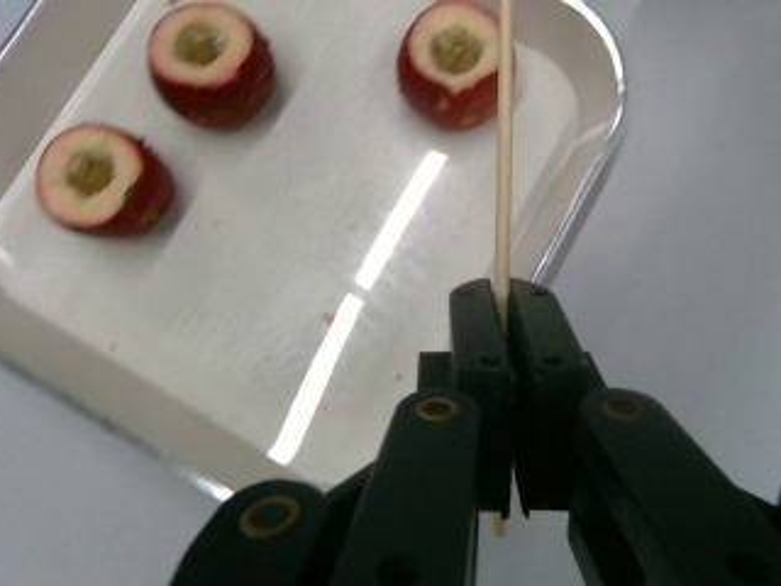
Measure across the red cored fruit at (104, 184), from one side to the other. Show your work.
Actual span ≈ 2.6 cm
Opposite edges: (89, 232), (122, 132)
Span in the image = sqrt((122 - 89)^2 + (232 - 132)^2) = 105 px
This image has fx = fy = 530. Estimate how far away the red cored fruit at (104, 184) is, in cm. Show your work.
Depth = focal length * actual span / span in the image = 530 * 2.6 / 105 = 13.1 cm
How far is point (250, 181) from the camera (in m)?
0.148
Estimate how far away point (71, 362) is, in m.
0.136
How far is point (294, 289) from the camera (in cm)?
14.4
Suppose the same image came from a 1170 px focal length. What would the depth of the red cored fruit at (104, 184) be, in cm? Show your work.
Depth = focal length * actual span / span in the image = 1170 * 2.6 / 105 = 29.0 cm
